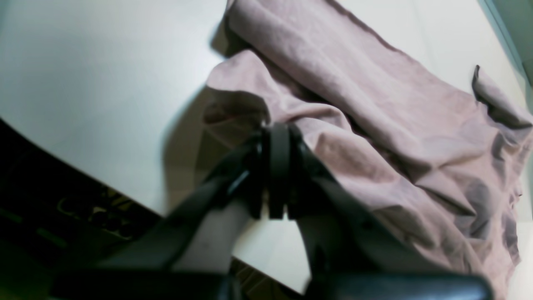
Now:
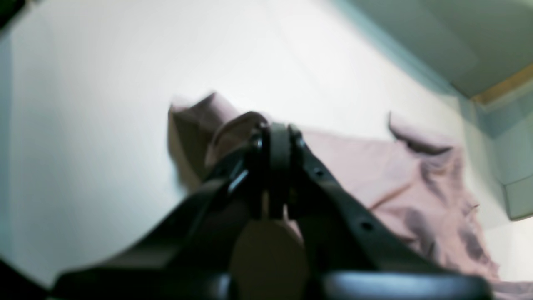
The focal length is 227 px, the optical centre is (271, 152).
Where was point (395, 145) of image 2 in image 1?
[476, 105]
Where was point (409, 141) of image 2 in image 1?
[490, 106]
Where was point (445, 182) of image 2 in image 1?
[511, 163]
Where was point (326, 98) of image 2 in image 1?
[420, 20]
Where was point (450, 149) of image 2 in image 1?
[529, 127]
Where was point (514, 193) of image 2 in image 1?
out of view
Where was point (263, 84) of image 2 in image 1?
out of view
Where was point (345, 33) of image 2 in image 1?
out of view
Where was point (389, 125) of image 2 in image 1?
[474, 81]
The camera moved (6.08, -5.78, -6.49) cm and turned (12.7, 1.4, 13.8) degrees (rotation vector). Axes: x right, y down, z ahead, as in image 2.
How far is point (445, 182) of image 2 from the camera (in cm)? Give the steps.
In image 1: (511, 163)
Lens distortion: too large to triangulate
Depth by eye ≈ 48.5 cm
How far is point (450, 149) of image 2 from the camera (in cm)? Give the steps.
In image 1: (529, 127)
Lens distortion: too large to triangulate
Depth by eye ≈ 51.6 cm
